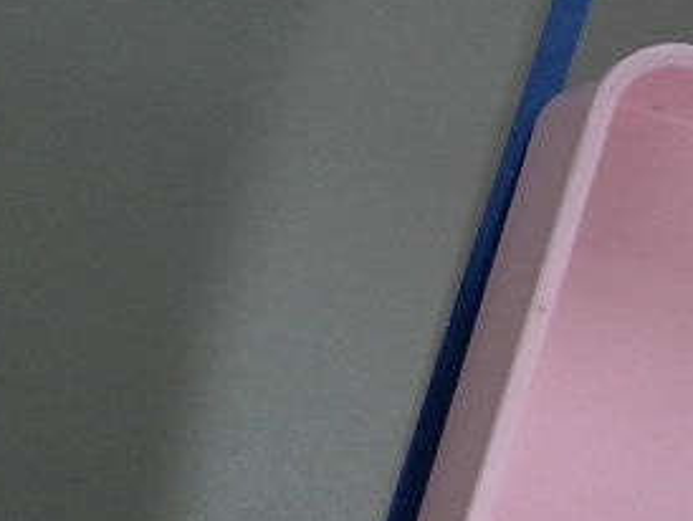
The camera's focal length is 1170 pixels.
How far away from the viewer does point <61, 405> sit? Answer in a sentence. Answer: It's about 33.1 cm away.
Does point <170, 54> sit beyond the 48 cm mark from the camera? True or false? Answer: False.
How much distance separates the camera from point <309, 82>? Answer in a sentence. Answer: It's about 31.6 cm away.
Can you measure point <170, 54> to point <249, 504>? Answer in a sentence. Answer: It comes to 12.8 cm.
distance camera point <46, 41>
Tell me briefly. Answer: Looks like 31.4 cm.
need distance point <319, 178> to point <46, 41>
Tell me briefly. Answer: About 8.4 cm, straight-line.
How far is point <249, 504> from me, looking through this camera? Tell me briefly. Answer: 33.6 cm.
From this vantage point, how far off is point <319, 178>? Tell me briefly. Answer: 32.1 cm.
